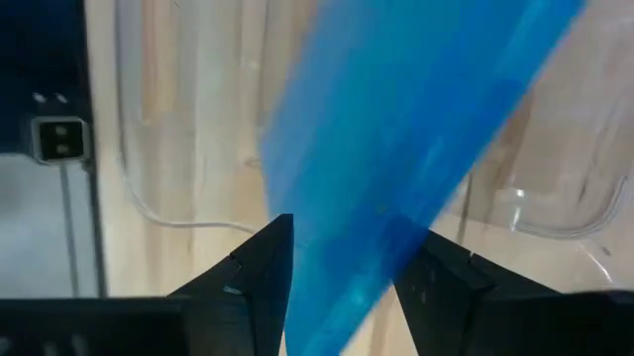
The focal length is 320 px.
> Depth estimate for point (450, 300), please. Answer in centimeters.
7.2 centimeters
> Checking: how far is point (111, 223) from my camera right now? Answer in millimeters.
321 millimeters
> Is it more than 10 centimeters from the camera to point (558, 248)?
yes
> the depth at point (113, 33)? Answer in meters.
0.289 meters
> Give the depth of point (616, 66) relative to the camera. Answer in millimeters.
154 millimeters
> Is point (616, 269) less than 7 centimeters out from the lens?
no
